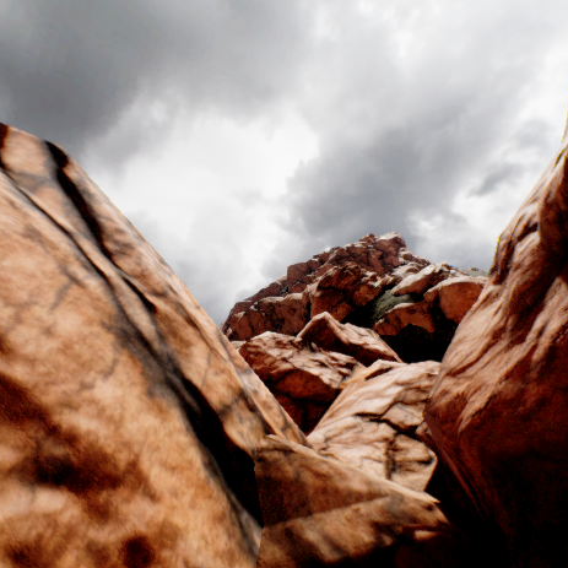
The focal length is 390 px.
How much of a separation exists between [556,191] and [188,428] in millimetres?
7499

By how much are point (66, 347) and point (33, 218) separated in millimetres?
2769

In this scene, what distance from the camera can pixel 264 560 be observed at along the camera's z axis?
6.35 m

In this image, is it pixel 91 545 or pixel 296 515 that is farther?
pixel 296 515

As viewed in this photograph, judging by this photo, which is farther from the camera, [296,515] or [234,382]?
[234,382]

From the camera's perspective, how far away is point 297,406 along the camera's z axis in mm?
20791

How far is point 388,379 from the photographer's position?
16.3 metres

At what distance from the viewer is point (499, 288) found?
414 inches

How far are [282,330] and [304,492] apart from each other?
237 feet

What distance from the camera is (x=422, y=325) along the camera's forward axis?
46155 mm

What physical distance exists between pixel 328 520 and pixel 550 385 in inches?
167

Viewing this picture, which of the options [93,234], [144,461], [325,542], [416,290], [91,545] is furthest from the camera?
[416,290]

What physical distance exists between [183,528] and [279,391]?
16.3 metres

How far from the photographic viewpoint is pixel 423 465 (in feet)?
37.1

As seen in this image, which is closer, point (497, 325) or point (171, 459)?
point (171, 459)

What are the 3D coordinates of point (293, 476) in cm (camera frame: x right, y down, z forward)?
(18, 379, 771)

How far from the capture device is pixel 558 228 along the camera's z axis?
7.22 metres

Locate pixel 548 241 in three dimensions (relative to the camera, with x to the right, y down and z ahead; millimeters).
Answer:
(4858, -780, 7482)

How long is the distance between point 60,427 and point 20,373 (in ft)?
2.69

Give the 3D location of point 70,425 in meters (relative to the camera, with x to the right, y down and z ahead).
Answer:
(-2.69, 1.78, 4.80)

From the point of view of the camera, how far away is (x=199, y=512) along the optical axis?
5859 millimetres

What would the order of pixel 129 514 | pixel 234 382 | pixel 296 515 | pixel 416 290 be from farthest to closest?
pixel 416 290 > pixel 234 382 > pixel 296 515 > pixel 129 514

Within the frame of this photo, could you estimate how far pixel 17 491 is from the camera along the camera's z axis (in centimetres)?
385
